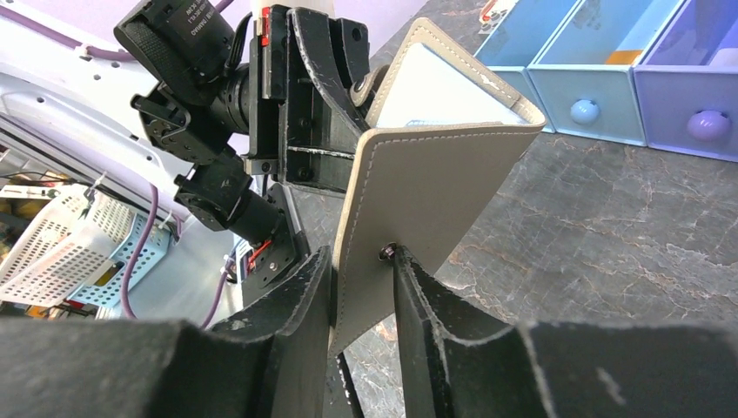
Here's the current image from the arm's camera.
<question>Is pixel (401, 73) less than 80 millimetres from the camera? Answer yes or no.</question>
<answer>no</answer>
<question>what is distance between pixel (227, 262) and pixel (154, 113)
Answer in a sentence.</question>
<answer>That's roughly 313 millimetres.</answer>
<question>How far is pixel (154, 113) from where the picture was taken? Tell me briefly.</question>
<answer>Approximately 309 millimetres.</answer>
<question>what depth is pixel (227, 262) at
Answer in a sentence.</question>
<answer>It's roughly 576 millimetres from the lens.</answer>
<question>I'm trying to tell which is farther from the camera, pixel (309, 220) or pixel (352, 59). Answer in a sentence.</question>
<answer>Pixel (309, 220) is deeper.</answer>
<question>How far is pixel (401, 73) located from pixel (291, 316)? Answer in a sentence.</question>
<answer>They're about 127 millimetres apart.</answer>
<question>For this image, determine the depth of pixel (291, 316). Answer in a sentence.</question>
<answer>Pixel (291, 316) sits about 80 millimetres away.</answer>
